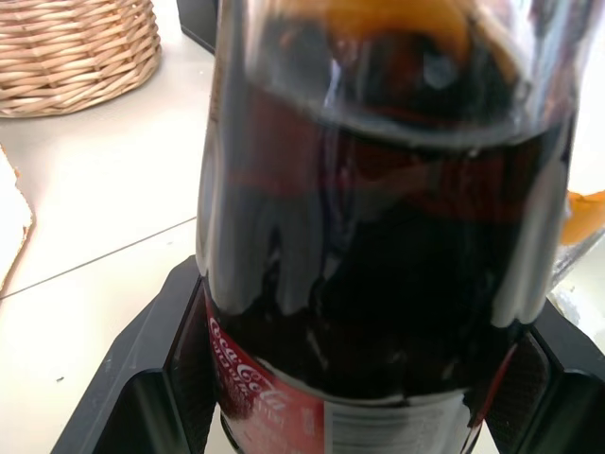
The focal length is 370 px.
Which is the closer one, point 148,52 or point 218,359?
point 218,359

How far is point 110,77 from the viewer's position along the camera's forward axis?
31.1cm

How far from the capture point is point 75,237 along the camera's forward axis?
0.677ft

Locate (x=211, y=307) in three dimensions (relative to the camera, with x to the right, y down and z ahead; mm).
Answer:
(-15, 13, 62)

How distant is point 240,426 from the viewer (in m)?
0.07

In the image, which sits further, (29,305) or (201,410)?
(29,305)

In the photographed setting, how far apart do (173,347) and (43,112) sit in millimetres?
322

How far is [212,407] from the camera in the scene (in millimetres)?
73

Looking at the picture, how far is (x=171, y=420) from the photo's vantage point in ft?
0.20

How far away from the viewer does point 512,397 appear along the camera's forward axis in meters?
0.07

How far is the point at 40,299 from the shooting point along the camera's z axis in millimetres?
176

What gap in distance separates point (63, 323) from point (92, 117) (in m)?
0.20

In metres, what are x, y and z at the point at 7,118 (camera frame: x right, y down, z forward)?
(-0.239, -0.089, 0.298)

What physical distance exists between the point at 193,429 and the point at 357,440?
0.03 meters

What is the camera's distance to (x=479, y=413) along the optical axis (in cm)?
6.4

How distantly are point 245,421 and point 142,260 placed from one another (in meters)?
0.15

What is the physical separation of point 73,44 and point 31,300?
21.1 centimetres

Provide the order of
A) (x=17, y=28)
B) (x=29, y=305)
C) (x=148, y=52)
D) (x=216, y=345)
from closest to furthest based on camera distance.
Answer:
(x=216, y=345)
(x=29, y=305)
(x=17, y=28)
(x=148, y=52)

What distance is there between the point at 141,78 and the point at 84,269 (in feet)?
0.71

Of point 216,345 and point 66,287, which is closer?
point 216,345

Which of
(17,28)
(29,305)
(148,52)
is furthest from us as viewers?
(148,52)

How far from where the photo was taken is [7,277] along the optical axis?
185 millimetres

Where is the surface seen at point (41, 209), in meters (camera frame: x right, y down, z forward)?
(-0.158, -0.011, 0.222)
